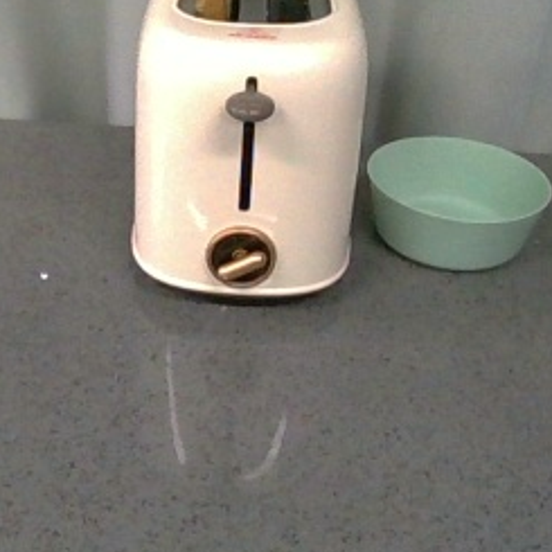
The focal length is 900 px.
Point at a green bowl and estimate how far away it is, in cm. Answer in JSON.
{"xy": [435, 219], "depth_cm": 55.2}
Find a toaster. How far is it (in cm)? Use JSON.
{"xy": [251, 98], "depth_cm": 45.0}
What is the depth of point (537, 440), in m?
0.450
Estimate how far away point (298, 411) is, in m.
0.467
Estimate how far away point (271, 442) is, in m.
0.447
